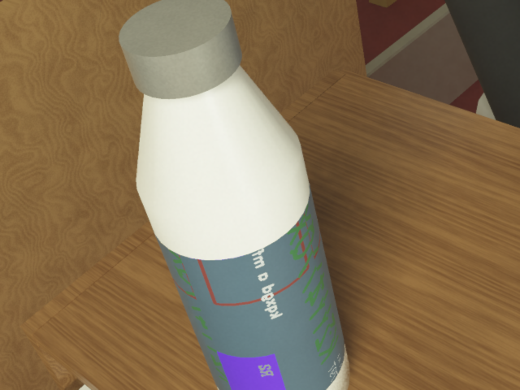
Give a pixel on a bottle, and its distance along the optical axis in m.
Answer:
(231, 205), 0.228 m

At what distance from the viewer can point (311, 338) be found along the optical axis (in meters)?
0.273

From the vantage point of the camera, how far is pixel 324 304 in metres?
0.274

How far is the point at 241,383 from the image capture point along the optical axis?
0.926ft

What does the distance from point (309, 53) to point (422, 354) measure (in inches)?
27.21

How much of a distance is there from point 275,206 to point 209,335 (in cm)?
5.9

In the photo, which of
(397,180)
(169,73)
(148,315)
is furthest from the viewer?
(397,180)

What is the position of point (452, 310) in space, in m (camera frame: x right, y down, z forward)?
(0.075, 0.045, 0.326)

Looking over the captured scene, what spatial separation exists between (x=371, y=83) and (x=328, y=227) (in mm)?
109

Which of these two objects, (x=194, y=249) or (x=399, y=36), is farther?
(x=399, y=36)

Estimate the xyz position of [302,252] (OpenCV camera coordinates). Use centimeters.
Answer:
(1.3, 1.7, 25.2)

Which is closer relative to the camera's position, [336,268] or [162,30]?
[162,30]

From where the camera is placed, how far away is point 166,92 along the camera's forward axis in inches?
8.42

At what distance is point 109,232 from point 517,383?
24.21 inches

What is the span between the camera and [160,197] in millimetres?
233

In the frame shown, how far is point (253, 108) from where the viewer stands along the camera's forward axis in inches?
8.94

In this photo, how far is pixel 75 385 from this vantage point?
39.2 cm

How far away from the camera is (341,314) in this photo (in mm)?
336
